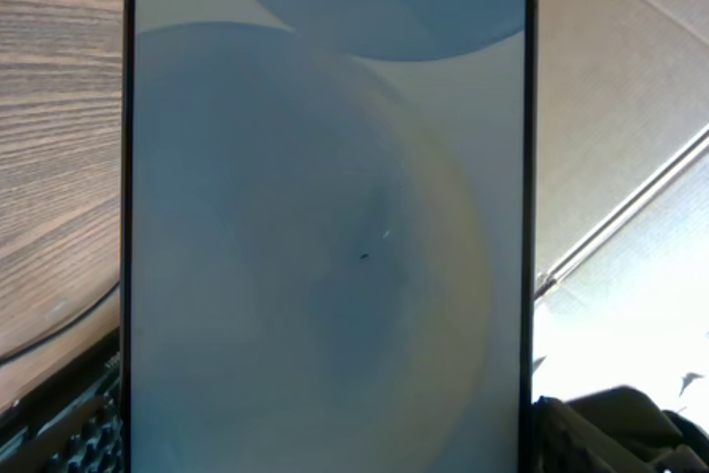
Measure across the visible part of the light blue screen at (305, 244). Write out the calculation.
Actual size ≈ 7.6 cm
Endpoints: (123, 244), (533, 244)
Size in pixels = 533 - 123 = 410 px
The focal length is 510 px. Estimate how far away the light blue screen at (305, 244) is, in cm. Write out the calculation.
Depth = focal length × actual size / size in pixels = 510 × 7.6 / 410 = 9.5 cm
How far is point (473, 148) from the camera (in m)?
0.095
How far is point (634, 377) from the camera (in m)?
0.864
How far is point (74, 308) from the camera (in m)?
0.355
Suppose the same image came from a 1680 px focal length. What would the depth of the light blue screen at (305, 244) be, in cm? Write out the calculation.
Depth = focal length × actual size / size in pixels = 1680 × 7.6 / 410 = 31.1 cm
